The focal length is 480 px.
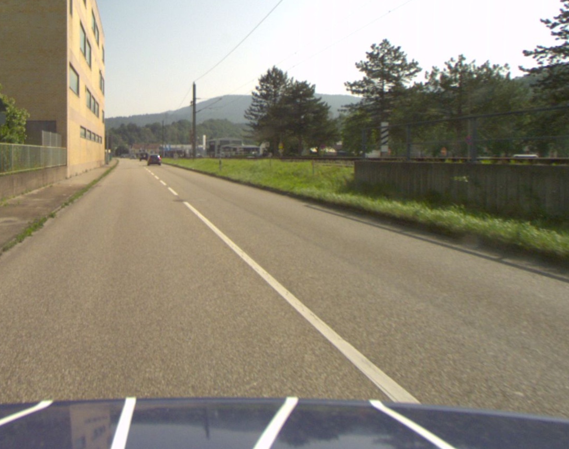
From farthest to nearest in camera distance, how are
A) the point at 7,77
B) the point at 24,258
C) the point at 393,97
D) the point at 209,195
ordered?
the point at 393,97 > the point at 7,77 > the point at 209,195 > the point at 24,258

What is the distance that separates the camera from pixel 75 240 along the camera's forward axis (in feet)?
28.8

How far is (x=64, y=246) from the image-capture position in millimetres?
8121

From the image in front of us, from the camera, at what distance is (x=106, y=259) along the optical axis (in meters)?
7.27

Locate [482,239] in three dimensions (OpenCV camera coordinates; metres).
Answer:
(2.83, 0.17, 8.86)

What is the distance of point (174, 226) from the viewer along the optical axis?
10.9m

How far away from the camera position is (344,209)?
44.0 feet

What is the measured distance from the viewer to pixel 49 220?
1082 cm

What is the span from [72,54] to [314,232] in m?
23.9

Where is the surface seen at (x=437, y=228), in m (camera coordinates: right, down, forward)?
(2.52, 0.02, 10.02)

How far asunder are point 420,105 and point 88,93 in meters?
27.0

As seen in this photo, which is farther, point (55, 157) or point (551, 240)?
point (55, 157)

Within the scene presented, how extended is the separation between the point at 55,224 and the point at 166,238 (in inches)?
133

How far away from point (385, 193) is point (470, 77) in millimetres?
31495

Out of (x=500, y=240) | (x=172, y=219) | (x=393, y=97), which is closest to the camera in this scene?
(x=500, y=240)

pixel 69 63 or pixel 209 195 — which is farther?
pixel 69 63

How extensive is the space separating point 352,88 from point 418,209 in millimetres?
41005

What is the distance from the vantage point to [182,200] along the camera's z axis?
1682 cm

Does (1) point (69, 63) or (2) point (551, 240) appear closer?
(2) point (551, 240)

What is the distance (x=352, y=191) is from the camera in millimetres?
16266

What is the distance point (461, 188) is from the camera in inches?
443

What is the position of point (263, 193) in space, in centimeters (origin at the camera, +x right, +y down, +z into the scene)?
(-100, -117, 1941)

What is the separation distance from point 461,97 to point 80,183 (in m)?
31.3
